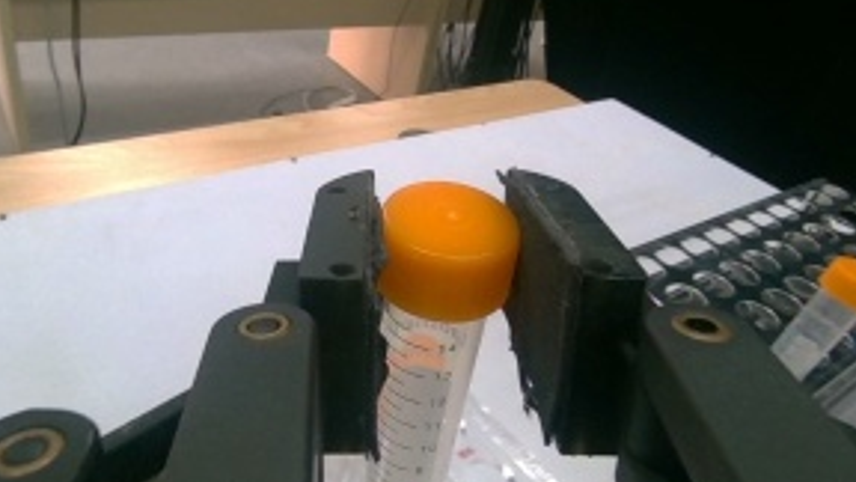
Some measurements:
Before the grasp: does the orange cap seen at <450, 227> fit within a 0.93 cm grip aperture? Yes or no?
No.
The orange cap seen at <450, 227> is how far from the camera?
Close to 10.0 cm.
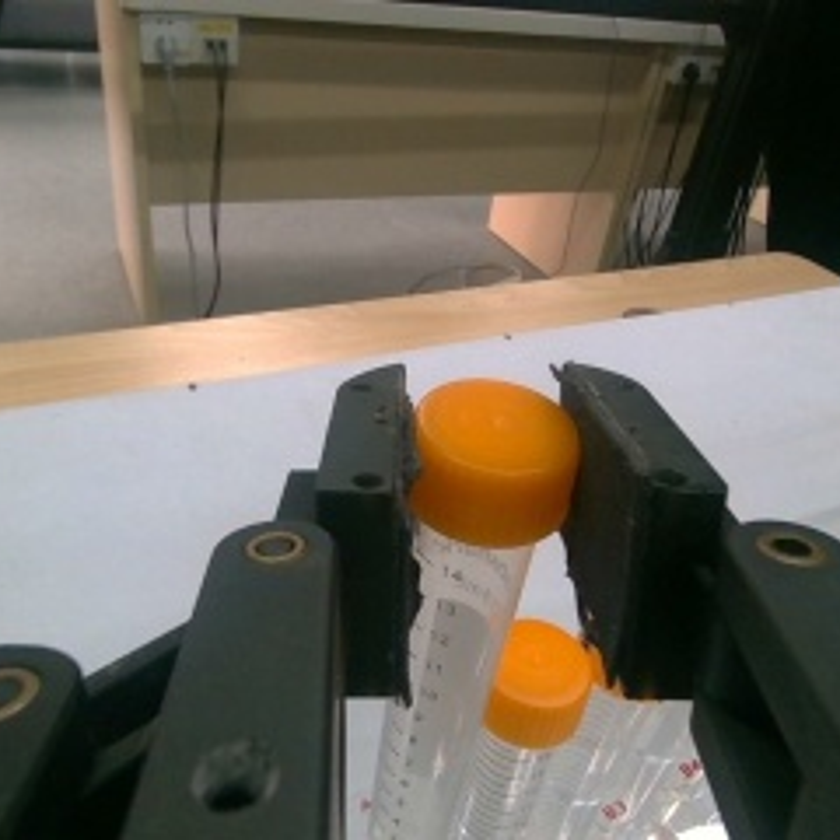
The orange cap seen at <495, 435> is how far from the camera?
Close to 10.1 cm.
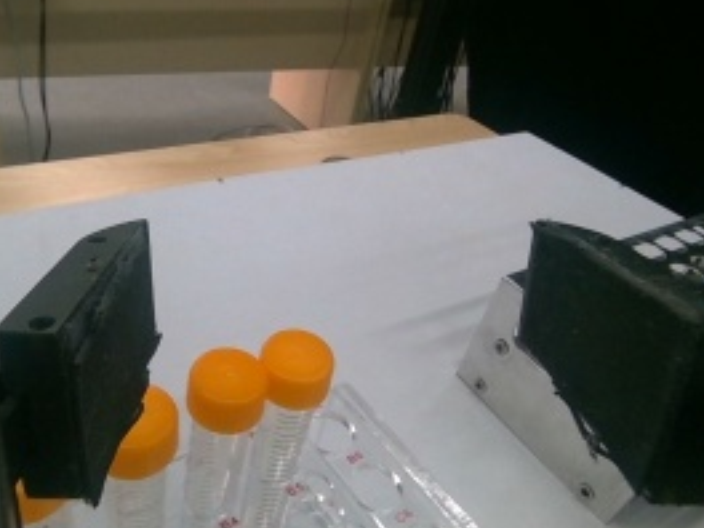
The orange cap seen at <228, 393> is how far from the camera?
Close to 14.5 cm.
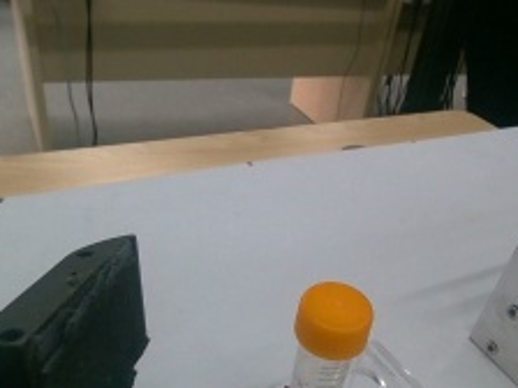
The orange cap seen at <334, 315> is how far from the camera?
Close to 13.5 cm.
